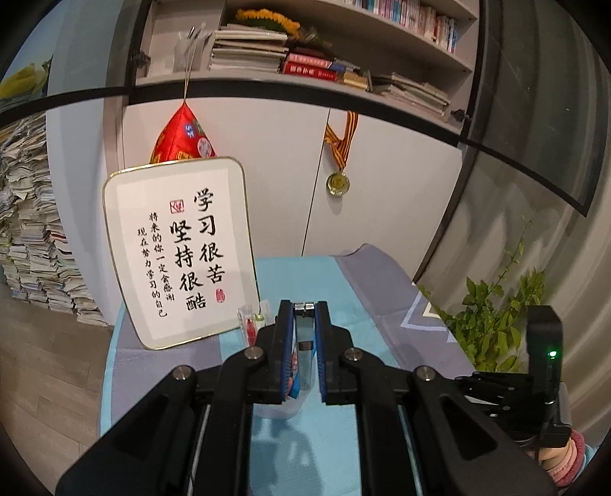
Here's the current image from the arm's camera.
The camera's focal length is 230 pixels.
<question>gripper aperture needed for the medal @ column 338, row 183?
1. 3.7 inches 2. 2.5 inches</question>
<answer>2</answer>
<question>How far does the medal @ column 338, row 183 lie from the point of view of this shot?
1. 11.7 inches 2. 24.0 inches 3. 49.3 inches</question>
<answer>2</answer>
